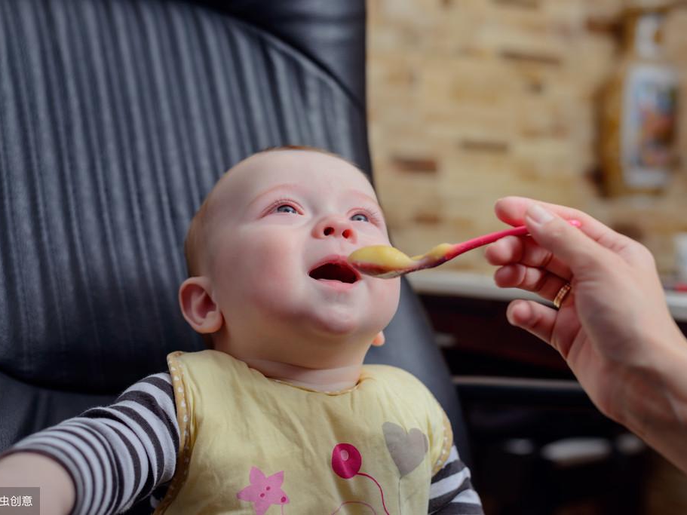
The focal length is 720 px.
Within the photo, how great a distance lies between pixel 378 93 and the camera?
5.25ft

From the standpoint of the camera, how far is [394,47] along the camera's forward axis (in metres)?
1.60

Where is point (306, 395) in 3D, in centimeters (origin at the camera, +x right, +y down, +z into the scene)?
(-4, 14, 71)

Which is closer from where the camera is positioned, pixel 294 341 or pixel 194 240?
pixel 294 341

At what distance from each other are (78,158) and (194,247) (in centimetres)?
23

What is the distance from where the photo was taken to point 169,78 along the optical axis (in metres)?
1.02

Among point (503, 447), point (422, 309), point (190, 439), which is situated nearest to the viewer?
point (190, 439)

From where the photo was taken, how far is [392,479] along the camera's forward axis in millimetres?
705

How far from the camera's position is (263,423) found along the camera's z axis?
0.68 metres

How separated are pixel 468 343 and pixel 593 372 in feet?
2.44

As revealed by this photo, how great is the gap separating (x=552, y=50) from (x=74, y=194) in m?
1.28

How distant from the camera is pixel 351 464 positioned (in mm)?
695

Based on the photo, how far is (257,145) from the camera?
104 cm

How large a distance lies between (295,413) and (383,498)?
0.39 ft

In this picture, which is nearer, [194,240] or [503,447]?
[194,240]

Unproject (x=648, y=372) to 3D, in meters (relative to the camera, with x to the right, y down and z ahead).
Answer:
(0.24, 0.09, 0.56)

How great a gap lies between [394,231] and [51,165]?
2.84 ft

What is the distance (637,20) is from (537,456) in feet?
3.43

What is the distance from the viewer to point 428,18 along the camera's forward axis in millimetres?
1630

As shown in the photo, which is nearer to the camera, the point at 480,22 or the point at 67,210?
the point at 67,210

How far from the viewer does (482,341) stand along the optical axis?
4.39 ft

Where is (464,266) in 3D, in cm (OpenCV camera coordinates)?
(29, 2, 171)

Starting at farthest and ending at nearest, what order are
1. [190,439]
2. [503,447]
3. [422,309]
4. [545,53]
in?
[545,53] > [503,447] > [422,309] > [190,439]
